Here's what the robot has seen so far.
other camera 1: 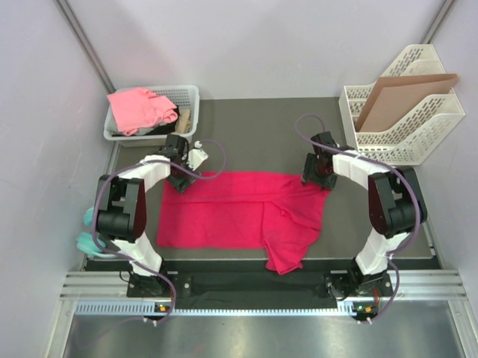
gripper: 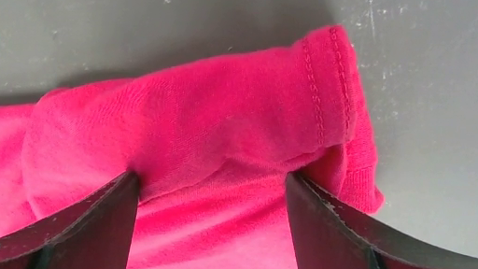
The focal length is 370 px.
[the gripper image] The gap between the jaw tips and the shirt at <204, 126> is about 30 mm.
